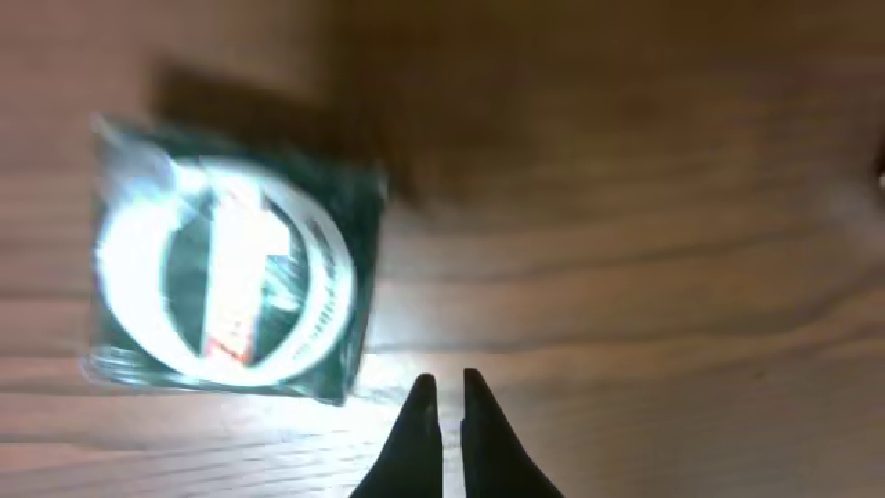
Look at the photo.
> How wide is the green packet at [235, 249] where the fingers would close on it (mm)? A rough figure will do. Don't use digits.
sixty-three millimetres
